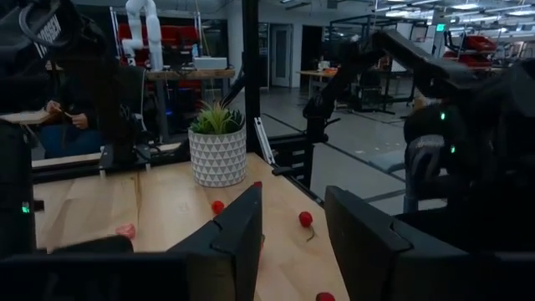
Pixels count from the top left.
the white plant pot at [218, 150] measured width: 0.127 m
